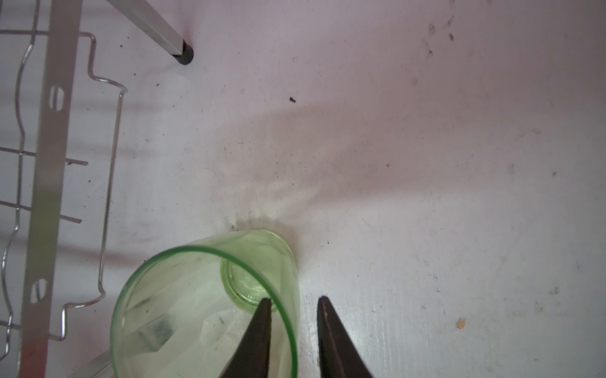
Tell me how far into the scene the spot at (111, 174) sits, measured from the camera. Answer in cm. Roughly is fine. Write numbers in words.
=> twenty centimetres
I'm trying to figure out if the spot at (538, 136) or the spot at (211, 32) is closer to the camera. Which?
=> the spot at (538, 136)
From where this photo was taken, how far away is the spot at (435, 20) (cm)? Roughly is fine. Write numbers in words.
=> fifteen centimetres
